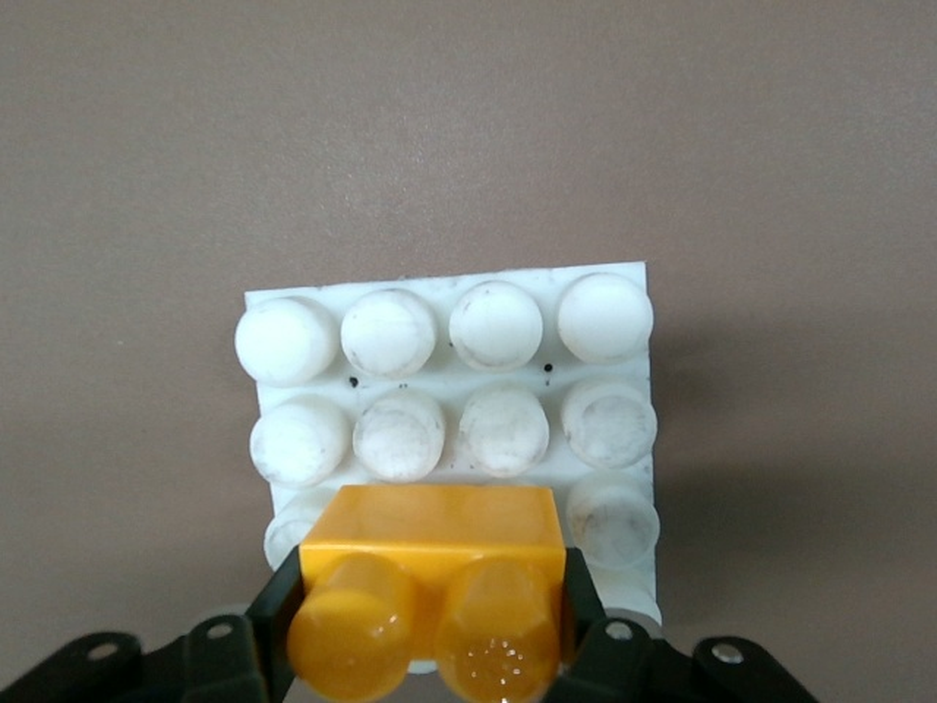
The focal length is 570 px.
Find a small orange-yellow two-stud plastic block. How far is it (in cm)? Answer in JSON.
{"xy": [444, 574], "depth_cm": 13.6}
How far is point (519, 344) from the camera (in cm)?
16.7
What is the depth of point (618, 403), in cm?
17.1
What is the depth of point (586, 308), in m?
0.167
